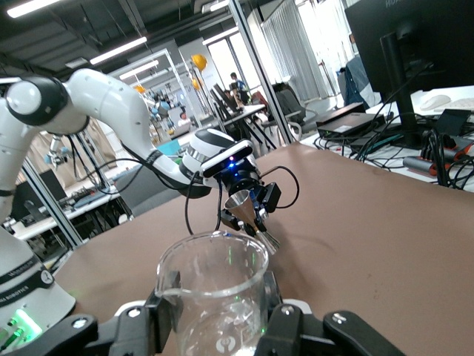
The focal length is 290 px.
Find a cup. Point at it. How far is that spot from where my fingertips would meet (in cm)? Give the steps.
Where the fingertips would meet: at (220, 283), depth ≈ 16.4 cm
Cup: at (211, 272), depth ≈ 16.1 cm
Forward = object depth - fingertip depth = 16.1 - 16.4 = -0.3 cm
Right of the fingertips ≈ -0.5 cm
Down from the fingertips ≈ -0.7 cm
Distance = √(forward² + right² + down²) = √((-0.3)² + (-0.5)² + (-0.7)²) = 0.9 cm
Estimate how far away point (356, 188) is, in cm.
75.4
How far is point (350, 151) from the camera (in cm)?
103.0
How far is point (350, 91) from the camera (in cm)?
255.7
